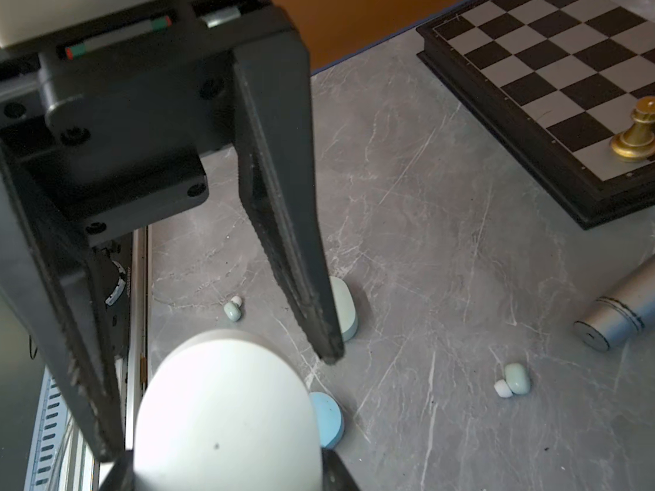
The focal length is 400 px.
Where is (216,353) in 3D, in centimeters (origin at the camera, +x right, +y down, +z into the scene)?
(-2.5, 2.2, 8.3)

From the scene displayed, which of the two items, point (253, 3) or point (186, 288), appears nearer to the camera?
point (253, 3)

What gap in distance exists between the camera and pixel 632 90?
43.3cm

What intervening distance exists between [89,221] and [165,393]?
7.5cm

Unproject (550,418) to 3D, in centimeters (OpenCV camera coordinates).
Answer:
(15.3, 11.7, 33.5)

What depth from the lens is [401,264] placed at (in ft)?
1.391

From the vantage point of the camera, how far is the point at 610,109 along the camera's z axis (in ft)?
1.403

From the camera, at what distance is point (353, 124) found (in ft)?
1.793

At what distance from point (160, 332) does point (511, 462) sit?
340 millimetres

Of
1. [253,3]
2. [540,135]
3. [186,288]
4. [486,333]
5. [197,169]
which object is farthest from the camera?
[186,288]

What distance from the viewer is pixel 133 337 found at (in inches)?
17.05

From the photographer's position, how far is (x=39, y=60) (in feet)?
0.291

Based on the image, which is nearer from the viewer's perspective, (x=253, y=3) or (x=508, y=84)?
(x=253, y=3)

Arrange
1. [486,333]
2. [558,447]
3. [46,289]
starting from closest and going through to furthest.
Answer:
[46,289] < [558,447] < [486,333]

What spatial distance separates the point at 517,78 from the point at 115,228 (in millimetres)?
460

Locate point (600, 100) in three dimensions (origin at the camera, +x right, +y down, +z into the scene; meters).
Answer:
(0.239, -0.125, 0.436)

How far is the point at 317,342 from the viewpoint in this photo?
0.110 metres

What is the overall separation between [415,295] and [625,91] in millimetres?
254

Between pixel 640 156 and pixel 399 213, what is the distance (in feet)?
0.612

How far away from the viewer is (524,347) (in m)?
0.364

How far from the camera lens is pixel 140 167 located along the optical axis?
4.80 inches

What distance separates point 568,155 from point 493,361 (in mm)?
185
